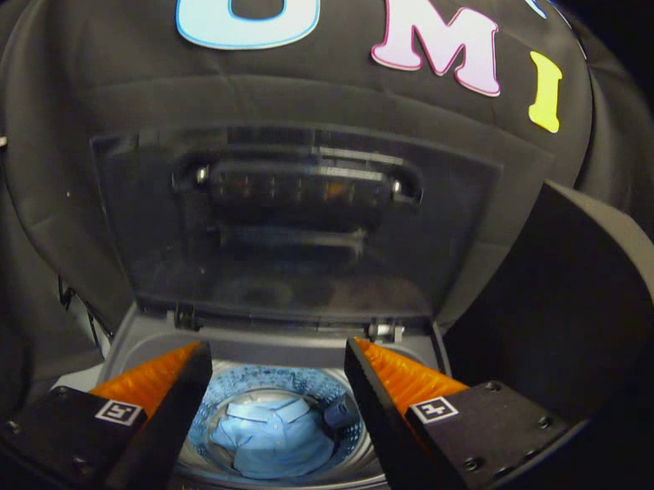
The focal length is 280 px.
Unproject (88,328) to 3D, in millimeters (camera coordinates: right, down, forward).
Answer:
(-833, 363, 669)

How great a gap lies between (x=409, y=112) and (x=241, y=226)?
0.50 metres

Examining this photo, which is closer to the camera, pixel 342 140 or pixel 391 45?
pixel 342 140

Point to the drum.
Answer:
(274, 382)

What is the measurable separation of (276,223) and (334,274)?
0.08 meters

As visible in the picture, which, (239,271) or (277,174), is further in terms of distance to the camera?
(239,271)

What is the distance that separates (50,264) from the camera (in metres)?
0.53

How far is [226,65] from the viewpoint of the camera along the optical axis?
385 mm

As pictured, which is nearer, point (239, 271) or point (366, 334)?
point (239, 271)

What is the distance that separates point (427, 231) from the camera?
25.5 cm

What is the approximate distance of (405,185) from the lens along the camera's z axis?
226 millimetres

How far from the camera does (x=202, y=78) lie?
0.39 metres

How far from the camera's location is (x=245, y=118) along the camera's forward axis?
46.4 centimetres

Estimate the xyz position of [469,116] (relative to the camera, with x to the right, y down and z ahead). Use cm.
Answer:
(36.4, -34.7, 53.6)

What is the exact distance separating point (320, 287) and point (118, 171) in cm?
23.0

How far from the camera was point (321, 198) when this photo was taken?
220 mm

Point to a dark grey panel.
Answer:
[578,295]

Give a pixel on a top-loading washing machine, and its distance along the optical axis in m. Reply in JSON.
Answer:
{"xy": [130, 344], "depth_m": 0.222}

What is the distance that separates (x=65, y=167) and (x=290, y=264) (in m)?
0.64

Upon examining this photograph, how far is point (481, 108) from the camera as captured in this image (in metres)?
0.52

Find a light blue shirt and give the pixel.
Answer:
(274, 438)
